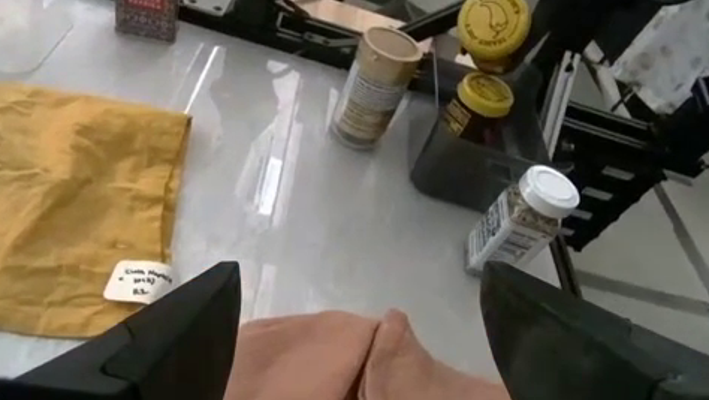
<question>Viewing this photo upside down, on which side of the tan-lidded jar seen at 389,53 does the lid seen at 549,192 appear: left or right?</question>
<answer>left</answer>
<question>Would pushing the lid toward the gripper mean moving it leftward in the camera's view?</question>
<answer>yes</answer>
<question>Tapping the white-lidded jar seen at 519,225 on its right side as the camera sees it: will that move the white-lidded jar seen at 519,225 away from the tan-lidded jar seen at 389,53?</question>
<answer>no</answer>
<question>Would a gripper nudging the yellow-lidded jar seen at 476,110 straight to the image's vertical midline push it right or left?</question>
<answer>left</answer>
